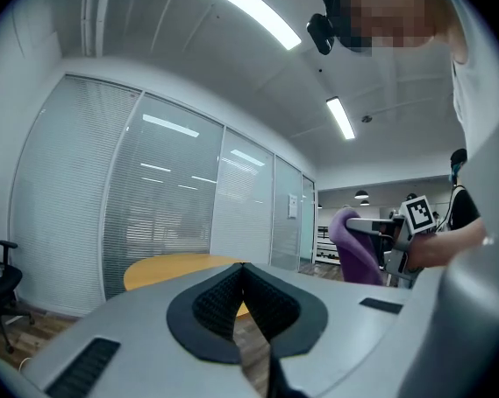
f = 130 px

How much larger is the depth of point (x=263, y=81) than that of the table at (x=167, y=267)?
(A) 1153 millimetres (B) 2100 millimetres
A
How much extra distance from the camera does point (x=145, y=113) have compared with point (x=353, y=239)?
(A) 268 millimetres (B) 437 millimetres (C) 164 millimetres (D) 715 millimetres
D
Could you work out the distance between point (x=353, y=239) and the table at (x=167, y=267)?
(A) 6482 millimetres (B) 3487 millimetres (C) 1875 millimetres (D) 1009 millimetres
D
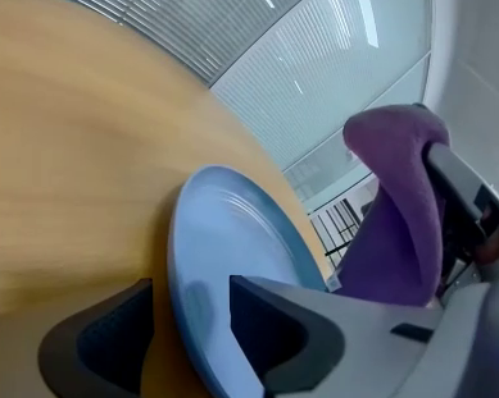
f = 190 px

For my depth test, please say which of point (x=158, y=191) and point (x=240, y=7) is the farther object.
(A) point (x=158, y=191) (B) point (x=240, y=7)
B
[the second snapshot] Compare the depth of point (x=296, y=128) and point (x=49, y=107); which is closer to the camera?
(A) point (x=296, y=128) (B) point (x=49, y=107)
B
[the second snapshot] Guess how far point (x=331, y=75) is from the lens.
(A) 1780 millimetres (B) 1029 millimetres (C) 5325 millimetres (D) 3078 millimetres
B
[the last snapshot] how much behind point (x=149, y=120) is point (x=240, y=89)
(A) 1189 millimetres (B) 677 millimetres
B
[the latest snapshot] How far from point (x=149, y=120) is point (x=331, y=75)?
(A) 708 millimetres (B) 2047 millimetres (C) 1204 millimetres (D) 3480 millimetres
C
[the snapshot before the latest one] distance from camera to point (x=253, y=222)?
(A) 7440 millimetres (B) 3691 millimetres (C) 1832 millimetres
C
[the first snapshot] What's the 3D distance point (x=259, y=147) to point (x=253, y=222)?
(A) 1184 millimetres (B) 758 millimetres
A
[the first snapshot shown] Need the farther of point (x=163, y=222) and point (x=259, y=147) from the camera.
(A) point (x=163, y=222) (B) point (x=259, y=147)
B
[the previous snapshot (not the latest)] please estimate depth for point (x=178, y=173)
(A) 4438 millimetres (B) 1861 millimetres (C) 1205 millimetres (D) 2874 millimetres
C
